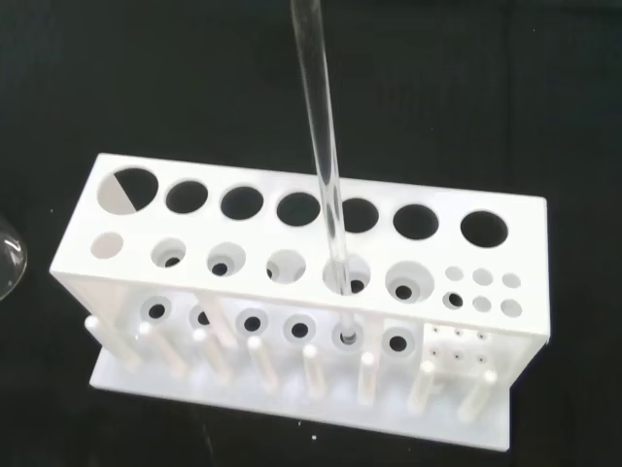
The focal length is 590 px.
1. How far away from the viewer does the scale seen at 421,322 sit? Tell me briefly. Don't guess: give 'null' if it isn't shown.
null
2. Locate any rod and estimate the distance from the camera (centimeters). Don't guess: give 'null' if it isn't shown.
322,157, 20.9 cm
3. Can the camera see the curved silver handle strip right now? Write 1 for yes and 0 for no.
0
